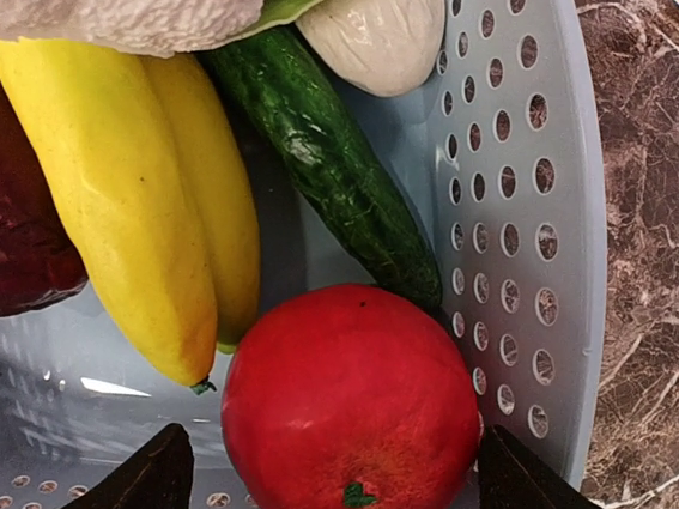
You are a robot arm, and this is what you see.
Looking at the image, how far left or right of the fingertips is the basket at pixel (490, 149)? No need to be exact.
right: 4 cm

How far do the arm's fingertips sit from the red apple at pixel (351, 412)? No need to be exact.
2 cm

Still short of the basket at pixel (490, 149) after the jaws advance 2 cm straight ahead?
yep

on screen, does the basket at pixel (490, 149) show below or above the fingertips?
above

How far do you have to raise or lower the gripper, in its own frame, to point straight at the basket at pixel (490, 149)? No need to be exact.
up: 7 cm

